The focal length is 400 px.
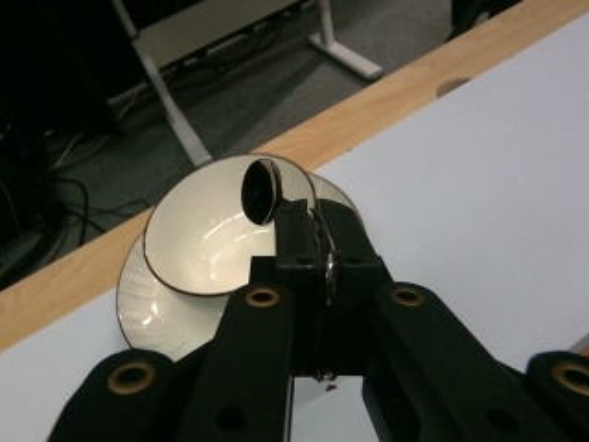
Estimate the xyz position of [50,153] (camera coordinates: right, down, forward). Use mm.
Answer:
(-1117, -308, 1766)

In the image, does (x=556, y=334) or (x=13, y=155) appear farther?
(x=13, y=155)

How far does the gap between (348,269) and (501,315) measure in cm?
20.6

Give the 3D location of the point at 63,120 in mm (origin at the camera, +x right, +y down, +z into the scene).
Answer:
(-974, -423, 1629)

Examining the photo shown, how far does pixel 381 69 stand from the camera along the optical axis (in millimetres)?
1554

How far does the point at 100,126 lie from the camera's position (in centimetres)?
151.8

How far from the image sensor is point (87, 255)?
1.277ft

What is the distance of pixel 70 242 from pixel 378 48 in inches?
56.01

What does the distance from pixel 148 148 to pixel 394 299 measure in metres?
1.708

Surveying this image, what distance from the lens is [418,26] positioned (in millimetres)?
1726

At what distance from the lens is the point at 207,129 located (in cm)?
160.2

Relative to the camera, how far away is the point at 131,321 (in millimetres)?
267

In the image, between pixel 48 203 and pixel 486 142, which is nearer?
pixel 486 142

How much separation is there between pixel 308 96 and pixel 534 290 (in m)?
1.446

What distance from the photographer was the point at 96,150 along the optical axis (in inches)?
67.45

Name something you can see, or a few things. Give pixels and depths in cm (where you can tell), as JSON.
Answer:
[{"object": "shiny metal spoon", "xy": [262, 190]}, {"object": "cream ceramic bowl", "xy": [201, 244], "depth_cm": 28.7}, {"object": "cream ceramic saucer", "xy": [150, 312], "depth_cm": 28.1}]

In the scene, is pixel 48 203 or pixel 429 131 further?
pixel 48 203

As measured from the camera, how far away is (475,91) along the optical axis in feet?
1.272
